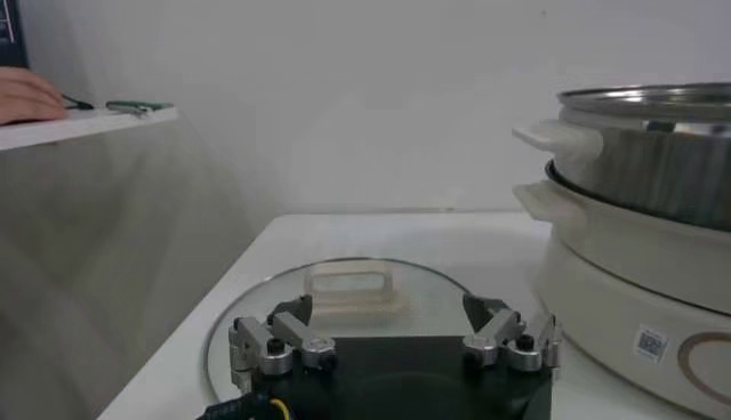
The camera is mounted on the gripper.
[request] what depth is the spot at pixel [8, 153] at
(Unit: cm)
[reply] I'd estimate 72.4 centimeters.
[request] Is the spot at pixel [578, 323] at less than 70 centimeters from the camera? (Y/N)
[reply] Y
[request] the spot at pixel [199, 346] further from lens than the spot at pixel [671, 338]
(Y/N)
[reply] Y
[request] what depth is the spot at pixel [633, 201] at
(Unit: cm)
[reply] About 25.7 centimeters.
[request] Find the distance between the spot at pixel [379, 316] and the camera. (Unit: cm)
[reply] 39.7 centimeters or so.
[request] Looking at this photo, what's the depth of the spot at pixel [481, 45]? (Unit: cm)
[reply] Depth: 59.4 centimeters.
